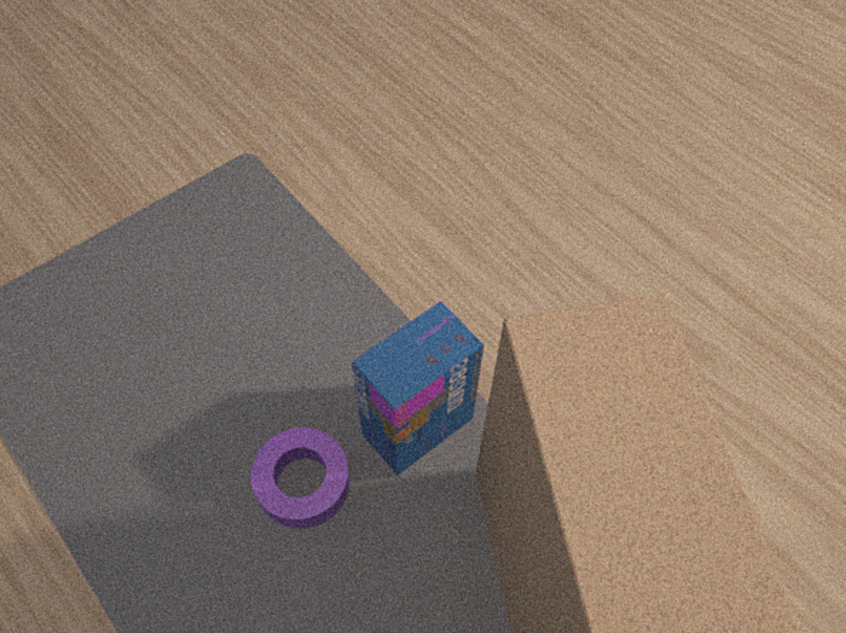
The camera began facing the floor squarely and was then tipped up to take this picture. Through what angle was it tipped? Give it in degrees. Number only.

32

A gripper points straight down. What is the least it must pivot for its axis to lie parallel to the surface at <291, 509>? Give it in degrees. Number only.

89

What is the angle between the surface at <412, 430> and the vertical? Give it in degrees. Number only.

0

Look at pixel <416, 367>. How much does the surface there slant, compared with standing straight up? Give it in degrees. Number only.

90

